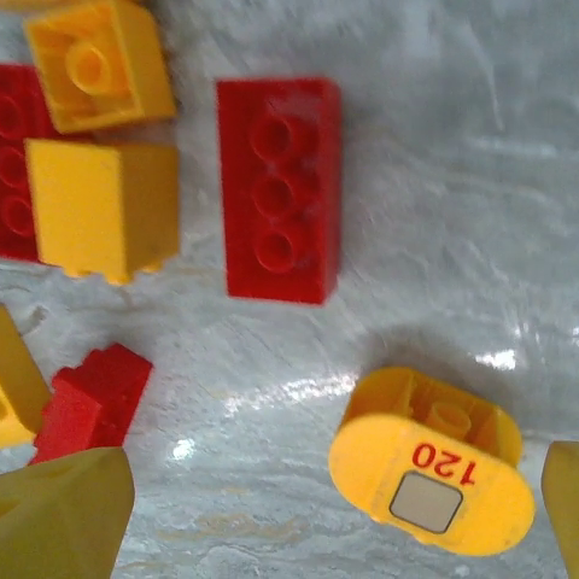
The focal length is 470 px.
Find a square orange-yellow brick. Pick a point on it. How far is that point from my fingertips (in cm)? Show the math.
Where the fingertips would meet: pixel (338, 468), depth ≈ 9.3 cm
Square orange-yellow brick: pixel (97, 51), depth ≈ 13.6 cm
Forward = object depth − fingertip depth = 13.6 − 9.3 = 4.3 cm
Right of the fingertips ≈ -7.0 cm
Down from the fingertips ≈ -10.5 cm
Straight-line distance = √(forward² + right² + down²) = √(4.3² + (-7.0)² + (-10.5)²) = 13.3 cm
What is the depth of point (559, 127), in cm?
13.2
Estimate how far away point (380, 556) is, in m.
0.194
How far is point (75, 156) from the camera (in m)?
0.136
